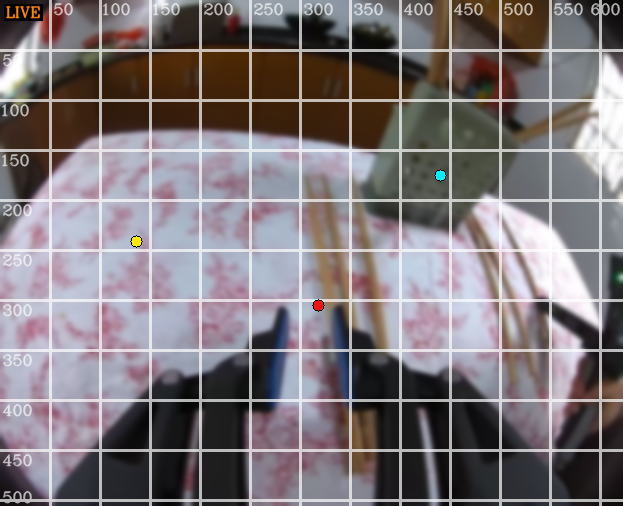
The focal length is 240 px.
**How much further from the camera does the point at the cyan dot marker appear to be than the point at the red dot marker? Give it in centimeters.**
3.6

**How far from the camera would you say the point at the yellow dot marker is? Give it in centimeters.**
15.6

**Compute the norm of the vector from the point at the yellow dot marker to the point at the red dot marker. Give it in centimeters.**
15.2

